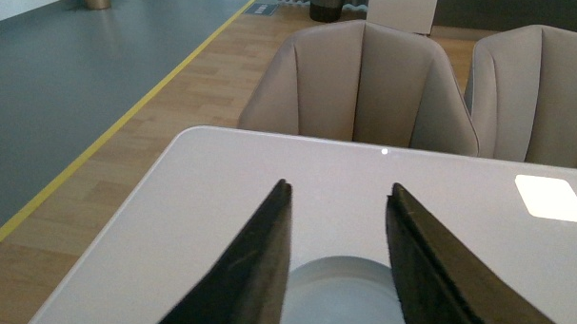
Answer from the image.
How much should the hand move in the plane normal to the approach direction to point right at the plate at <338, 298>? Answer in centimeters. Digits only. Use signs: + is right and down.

[3.1, 33.6]

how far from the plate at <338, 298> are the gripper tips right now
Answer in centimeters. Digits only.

38.9

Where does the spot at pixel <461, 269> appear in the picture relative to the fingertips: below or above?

below

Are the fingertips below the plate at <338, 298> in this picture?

no

